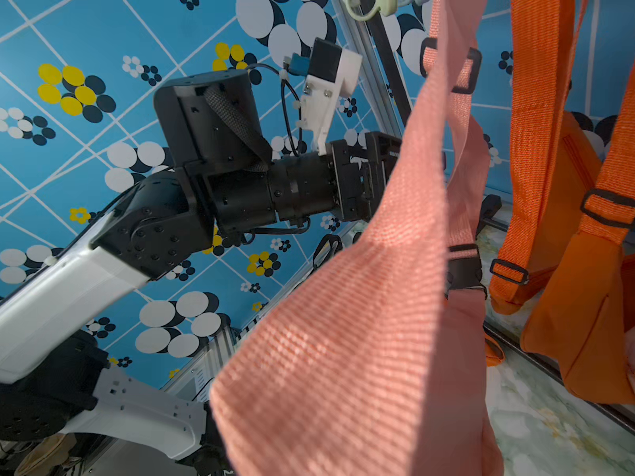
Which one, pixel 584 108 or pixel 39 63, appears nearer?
pixel 584 108

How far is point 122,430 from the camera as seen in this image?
1.218 ft

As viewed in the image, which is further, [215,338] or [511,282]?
[215,338]

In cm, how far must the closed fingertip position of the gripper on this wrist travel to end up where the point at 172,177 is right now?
23.3

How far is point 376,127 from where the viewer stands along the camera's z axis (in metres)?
0.79

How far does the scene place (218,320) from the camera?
31.11 inches

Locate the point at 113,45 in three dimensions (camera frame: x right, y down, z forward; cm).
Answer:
(-36.1, -31.7, 46.5)

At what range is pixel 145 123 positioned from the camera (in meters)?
0.53

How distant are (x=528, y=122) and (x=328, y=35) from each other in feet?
1.86

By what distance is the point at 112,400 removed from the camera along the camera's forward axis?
0.35m

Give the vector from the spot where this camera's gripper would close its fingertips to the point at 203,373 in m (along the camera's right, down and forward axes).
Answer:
(-0.307, 0.291, 0.623)

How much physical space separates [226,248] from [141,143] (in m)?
0.29

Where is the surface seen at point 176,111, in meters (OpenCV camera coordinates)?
(-0.103, -0.087, 0.194)

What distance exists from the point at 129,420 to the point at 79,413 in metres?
0.06

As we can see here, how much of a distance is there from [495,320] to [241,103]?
0.50 meters

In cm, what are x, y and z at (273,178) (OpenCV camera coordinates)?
(-3.9, -5.1, 24.2)

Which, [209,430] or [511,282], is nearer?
[511,282]

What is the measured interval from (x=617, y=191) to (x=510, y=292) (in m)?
0.16

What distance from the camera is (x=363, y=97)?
73.4 cm

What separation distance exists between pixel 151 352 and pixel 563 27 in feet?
3.03

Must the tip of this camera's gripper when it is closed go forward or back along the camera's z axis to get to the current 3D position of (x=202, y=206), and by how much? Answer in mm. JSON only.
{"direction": "forward", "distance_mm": 136}

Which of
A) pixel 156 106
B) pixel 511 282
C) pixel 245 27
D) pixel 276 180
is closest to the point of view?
pixel 156 106

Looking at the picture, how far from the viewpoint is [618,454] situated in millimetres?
316

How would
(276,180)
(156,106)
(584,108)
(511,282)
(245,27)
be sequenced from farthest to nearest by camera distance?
1. (245,27)
2. (584,108)
3. (511,282)
4. (276,180)
5. (156,106)

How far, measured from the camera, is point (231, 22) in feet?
1.73

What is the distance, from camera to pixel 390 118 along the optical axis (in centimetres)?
74.8

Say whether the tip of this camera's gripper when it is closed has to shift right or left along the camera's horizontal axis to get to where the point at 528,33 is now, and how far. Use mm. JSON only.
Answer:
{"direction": "right", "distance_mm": 143}
